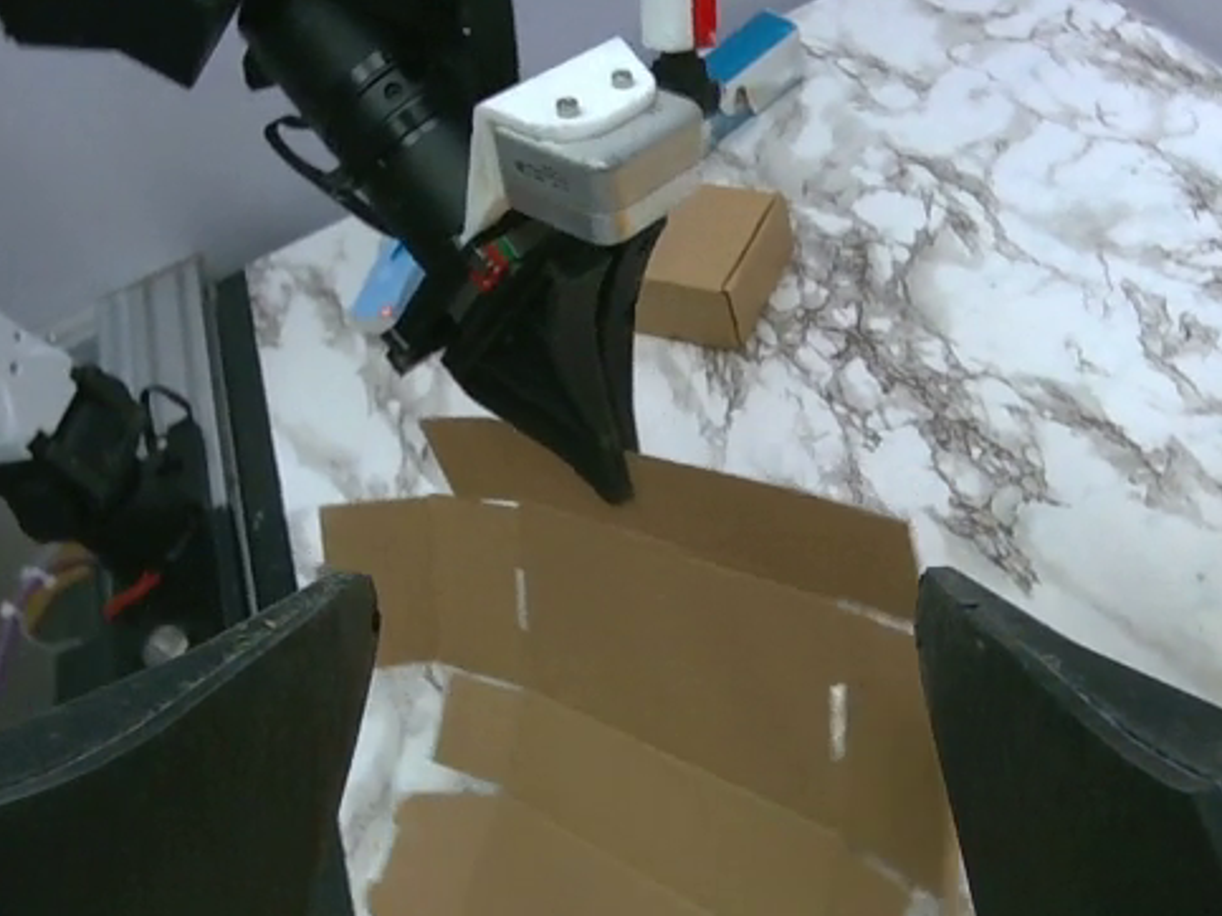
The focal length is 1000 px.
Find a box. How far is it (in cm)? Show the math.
Position in the image: (722, 251)
Edges: (698, 343), (737, 189)
Size in pixels = sqrt((737 - 698)^2 + (343 - 189)^2) = 159 px
Real size ≈ 10.4 cm
Distance from the camera = focal length * real size / size in pixels = 1000 * 10.4 / 159 = 65.4 cm
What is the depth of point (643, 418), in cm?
62.8
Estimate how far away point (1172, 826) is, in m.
0.072
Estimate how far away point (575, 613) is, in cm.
44.3
